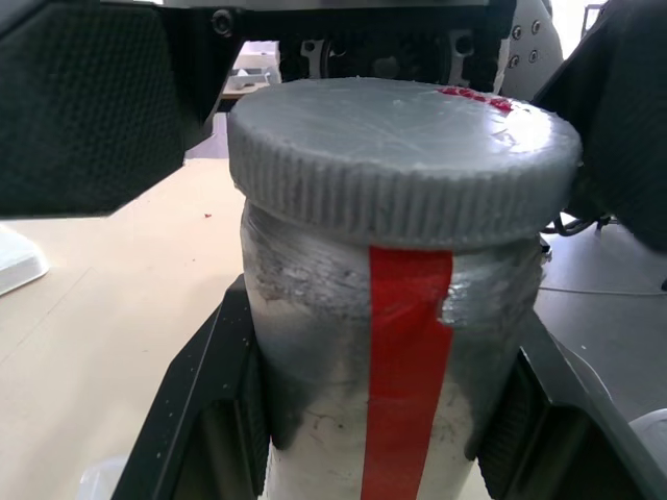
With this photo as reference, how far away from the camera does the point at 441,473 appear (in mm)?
68

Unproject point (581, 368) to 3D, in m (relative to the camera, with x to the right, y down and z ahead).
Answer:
(0.039, 0.018, 0.063)

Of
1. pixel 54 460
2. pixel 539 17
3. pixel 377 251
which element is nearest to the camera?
pixel 377 251

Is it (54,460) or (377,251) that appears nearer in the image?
(377,251)

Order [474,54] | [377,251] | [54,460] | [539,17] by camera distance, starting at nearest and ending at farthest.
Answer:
[377,251]
[474,54]
[539,17]
[54,460]

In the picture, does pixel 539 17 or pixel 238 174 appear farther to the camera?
pixel 539 17

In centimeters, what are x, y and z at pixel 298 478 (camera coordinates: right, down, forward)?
(-0.6, 4.0, 7.1)

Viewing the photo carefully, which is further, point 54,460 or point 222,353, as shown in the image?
point 54,460

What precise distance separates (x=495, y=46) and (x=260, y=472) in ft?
0.32

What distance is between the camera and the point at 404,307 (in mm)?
54

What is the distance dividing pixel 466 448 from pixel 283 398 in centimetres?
3.1

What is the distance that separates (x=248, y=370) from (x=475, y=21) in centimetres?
8.6

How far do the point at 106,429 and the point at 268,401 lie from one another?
0.21 meters

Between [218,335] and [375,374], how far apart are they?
0.087ft

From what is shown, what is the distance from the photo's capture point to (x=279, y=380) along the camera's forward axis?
0.209 ft

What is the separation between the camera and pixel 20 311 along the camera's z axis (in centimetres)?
32.7

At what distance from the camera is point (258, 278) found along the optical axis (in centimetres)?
5.9

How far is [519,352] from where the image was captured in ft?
0.21

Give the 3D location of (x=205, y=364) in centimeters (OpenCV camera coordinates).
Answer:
(-1.9, 1.7, 6.2)

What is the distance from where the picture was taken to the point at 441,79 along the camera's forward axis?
0.10 meters

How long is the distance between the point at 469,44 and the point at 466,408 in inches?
3.04

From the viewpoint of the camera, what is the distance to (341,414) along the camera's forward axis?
0.06m

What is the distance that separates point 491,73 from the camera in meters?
0.09
